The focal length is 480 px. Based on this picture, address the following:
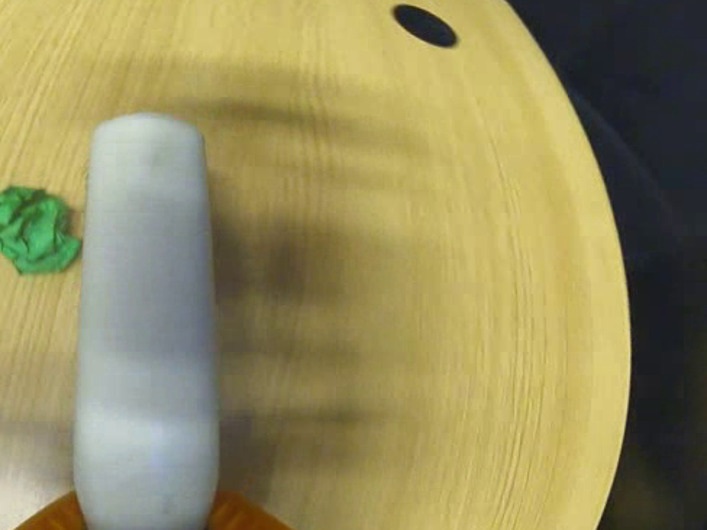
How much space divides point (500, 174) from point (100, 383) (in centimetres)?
26.3

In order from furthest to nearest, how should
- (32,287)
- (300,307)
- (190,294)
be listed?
1. (300,307)
2. (32,287)
3. (190,294)

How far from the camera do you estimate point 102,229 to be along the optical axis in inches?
4.11

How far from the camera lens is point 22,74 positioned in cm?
17.7

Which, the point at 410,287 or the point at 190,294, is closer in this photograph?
the point at 190,294

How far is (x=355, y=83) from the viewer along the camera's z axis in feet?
0.854

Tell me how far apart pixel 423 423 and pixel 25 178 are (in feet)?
0.722

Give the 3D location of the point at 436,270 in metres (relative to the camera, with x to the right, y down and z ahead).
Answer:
(0.043, 0.002, 0.233)

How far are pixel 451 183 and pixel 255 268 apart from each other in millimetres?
131

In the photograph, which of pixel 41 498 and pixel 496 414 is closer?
pixel 41 498

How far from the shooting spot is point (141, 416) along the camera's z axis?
0.297 ft

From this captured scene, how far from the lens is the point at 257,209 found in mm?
203

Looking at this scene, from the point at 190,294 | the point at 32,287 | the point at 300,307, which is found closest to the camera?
the point at 190,294

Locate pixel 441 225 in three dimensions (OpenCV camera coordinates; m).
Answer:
(0.048, -0.023, 0.244)

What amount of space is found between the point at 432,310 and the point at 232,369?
101mm

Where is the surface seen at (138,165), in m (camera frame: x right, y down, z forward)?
(-0.056, -0.031, 0.112)

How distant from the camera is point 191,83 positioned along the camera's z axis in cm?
21.5

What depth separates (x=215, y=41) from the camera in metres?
0.233

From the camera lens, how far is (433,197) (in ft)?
0.817

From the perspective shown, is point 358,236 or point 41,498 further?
point 358,236

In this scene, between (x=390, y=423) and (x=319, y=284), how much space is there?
7.6cm

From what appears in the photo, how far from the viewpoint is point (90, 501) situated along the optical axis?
83mm

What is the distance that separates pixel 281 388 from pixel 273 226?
79mm
